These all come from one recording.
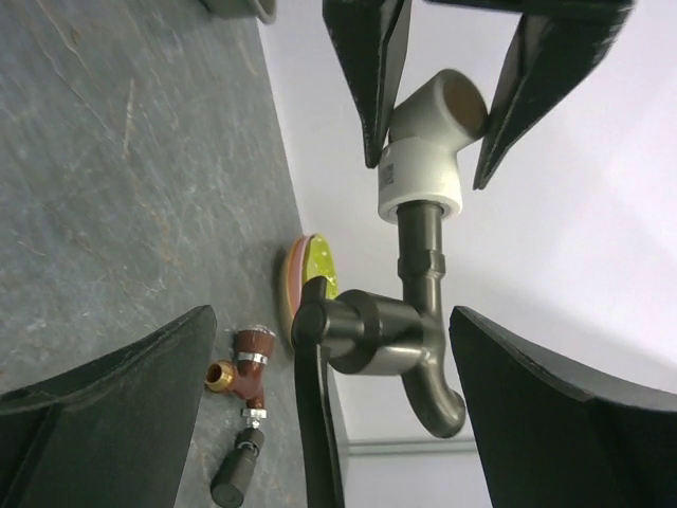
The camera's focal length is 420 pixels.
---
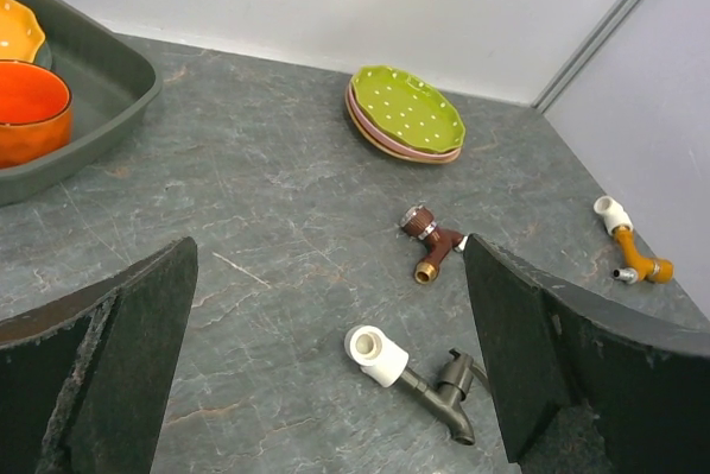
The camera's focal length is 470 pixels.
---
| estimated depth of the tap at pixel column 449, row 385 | 44 cm |
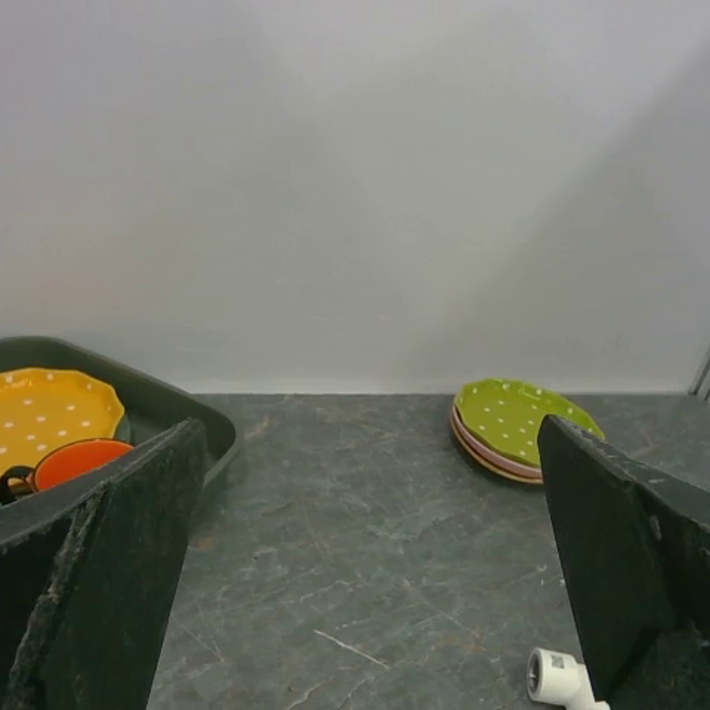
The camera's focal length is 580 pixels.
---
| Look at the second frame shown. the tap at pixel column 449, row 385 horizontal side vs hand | Right |
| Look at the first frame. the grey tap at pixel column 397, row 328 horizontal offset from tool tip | Right 2 cm |
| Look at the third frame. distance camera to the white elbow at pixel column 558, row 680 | 44 cm |
